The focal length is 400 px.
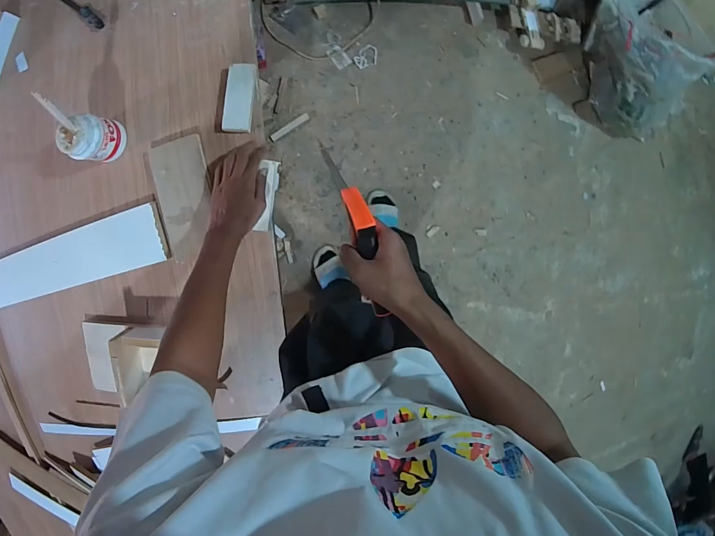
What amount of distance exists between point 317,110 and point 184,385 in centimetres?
123.2

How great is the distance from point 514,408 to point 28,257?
0.917 meters

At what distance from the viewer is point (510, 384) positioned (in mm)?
401

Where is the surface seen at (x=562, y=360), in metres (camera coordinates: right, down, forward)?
(1.010, 0.454, 1.697)

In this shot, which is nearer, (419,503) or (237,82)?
(419,503)

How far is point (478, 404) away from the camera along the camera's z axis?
40.9 centimetres

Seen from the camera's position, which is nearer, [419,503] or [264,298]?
[419,503]

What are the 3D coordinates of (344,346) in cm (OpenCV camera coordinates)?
(-1.7, 11.2, 55.3)

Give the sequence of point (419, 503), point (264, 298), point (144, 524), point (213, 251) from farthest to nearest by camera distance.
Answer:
point (264, 298), point (213, 251), point (419, 503), point (144, 524)

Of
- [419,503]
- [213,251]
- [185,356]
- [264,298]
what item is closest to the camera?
[419,503]

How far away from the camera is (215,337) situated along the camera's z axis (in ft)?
1.472

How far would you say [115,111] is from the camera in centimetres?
59.9

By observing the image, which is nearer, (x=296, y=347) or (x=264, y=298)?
(x=296, y=347)

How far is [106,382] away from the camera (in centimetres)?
67.1

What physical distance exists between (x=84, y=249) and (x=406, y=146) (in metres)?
1.134

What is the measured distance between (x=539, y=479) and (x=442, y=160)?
4.296ft

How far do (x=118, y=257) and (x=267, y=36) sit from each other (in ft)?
3.529

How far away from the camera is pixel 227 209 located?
1.856 ft

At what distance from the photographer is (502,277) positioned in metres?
1.560

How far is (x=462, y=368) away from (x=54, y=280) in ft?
2.509

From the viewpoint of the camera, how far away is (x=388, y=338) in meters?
0.589

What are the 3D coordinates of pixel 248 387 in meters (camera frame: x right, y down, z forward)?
(-0.201, 0.232, 0.712)

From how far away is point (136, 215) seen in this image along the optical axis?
61.9 cm
